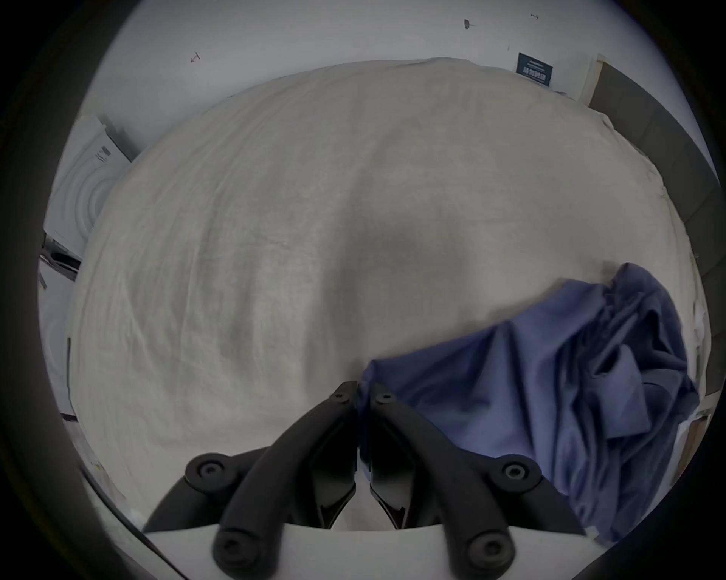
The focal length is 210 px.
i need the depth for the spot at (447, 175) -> 15.7 centimetres
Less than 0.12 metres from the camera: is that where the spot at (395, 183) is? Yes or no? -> no
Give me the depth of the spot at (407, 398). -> 10.5 centimetres
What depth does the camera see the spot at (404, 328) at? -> 12.1 centimetres
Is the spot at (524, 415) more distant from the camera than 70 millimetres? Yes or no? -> yes
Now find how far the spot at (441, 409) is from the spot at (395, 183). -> 16.3 centimetres
